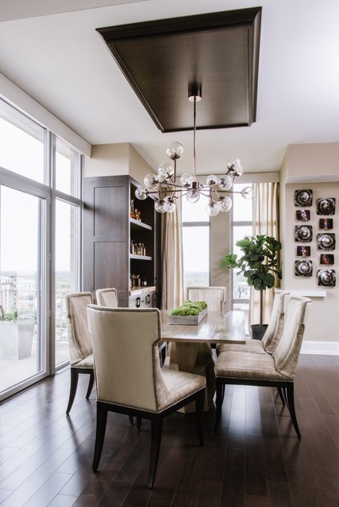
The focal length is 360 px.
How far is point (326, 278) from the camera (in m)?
5.30
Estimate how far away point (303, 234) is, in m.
5.36
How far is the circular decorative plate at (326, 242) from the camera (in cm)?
532.4
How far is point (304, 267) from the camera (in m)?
5.34
